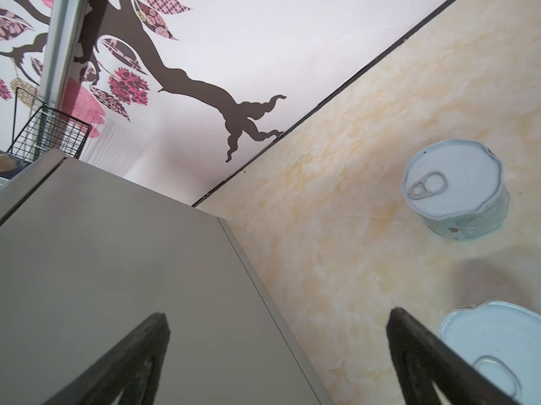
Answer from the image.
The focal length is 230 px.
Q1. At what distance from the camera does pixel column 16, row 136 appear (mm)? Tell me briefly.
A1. Roughly 588 mm from the viewpoint.

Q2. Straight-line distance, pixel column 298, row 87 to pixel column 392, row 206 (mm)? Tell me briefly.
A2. Best guess: 330 mm.

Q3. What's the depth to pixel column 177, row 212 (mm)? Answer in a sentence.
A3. It's about 471 mm away.

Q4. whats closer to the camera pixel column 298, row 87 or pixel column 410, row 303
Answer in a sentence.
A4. I'd say pixel column 410, row 303.

